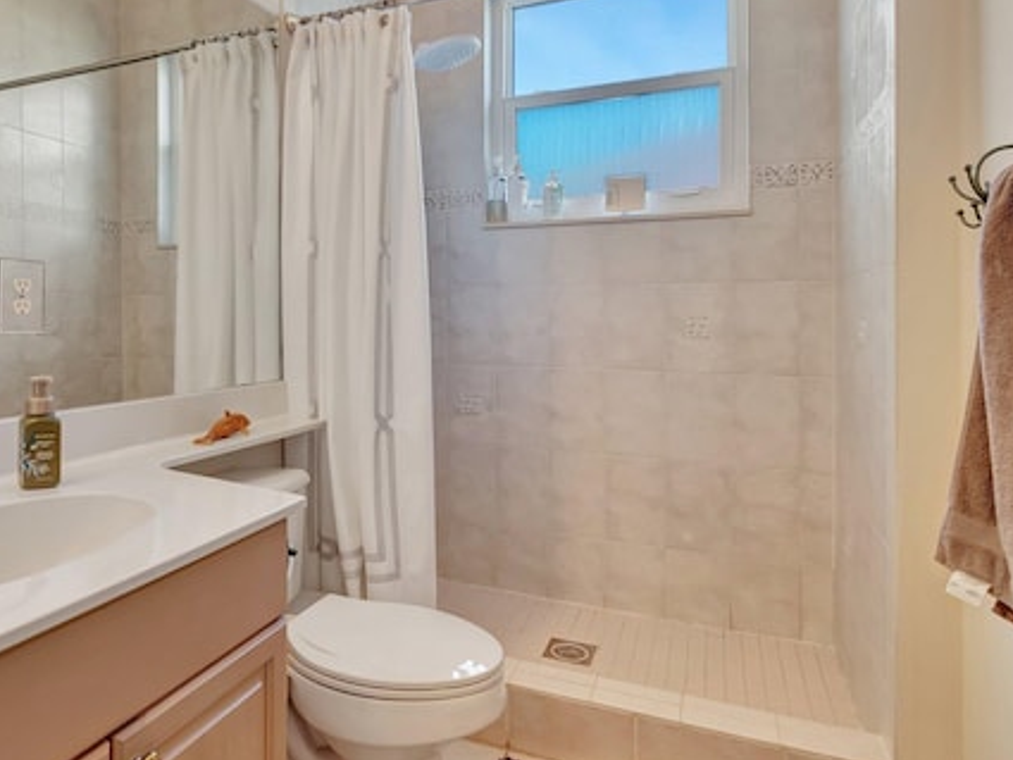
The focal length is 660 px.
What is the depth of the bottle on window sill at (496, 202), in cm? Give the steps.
Endpoints: (497, 173), (497, 224)
Real size ≈ 18.7 cm
Size in the image = 224 - 173 = 51 px
Depth = focal length · real size / size in the image = 660 · 18.7 / 51 = 242.0 cm
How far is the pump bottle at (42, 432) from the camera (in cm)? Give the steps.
Endpoints: (39, 375), (39, 489)
Real size ≈ 19.1 cm
Size in the image = 489 - 375 = 114 px
Depth = focal length · real size / size in the image = 660 · 19.1 / 114 = 110.6 cm
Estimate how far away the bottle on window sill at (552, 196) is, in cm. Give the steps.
Endpoints: (552, 170), (552, 217)
Real size ≈ 16.4 cm
Size in the image = 217 - 170 = 47 px
Depth = focal length · real size / size in the image = 660 · 16.4 / 47 = 230.3 cm
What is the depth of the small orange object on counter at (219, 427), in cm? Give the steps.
Endpoints: (194, 441), (249, 417)
Real size ≈ 14.7 cm
Size in the image = √((249 - 194)² + (441 - 417)²) = 60 px
Depth = focal length · real size / size in the image = 660 · 14.7 / 60 = 161.7 cm
